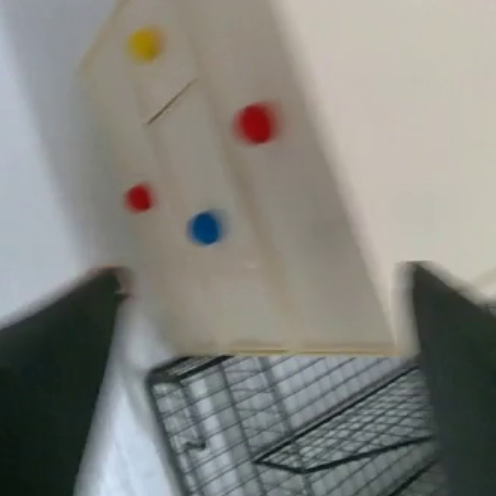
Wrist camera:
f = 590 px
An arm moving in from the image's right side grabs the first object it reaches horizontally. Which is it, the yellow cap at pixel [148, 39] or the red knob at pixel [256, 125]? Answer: the red knob
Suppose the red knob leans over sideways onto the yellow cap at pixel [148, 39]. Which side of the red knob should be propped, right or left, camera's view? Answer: left
